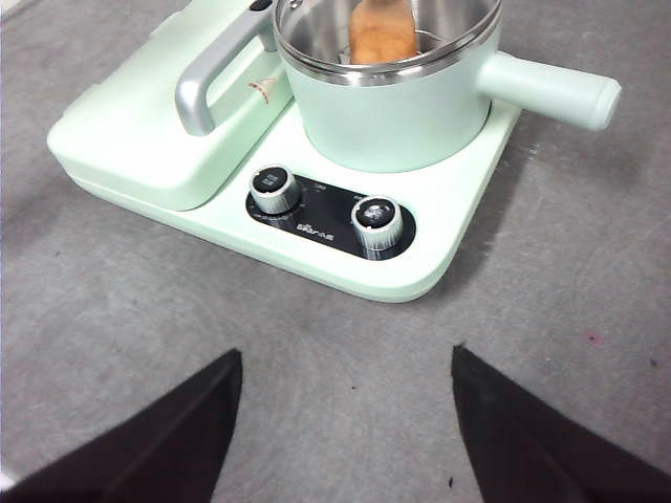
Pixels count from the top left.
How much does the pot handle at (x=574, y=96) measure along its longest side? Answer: 8.2 cm
